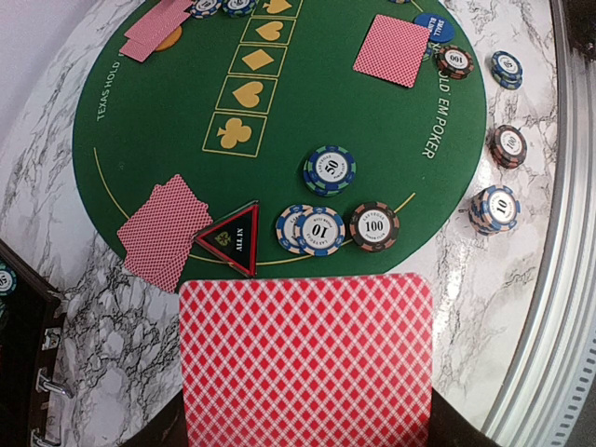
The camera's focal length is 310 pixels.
the point at (169, 263) z-depth:
27 cm
camera depth of the point at (54, 343):
25 cm
Distance (the point at (502, 91), the point at (302, 105)):
22 cm
depth to the point at (85, 87):
31 cm
nearest to cam (the point at (502, 91)|the point at (502, 331)):
the point at (502, 331)
the point at (446, 110) z distance from camera:
27 cm
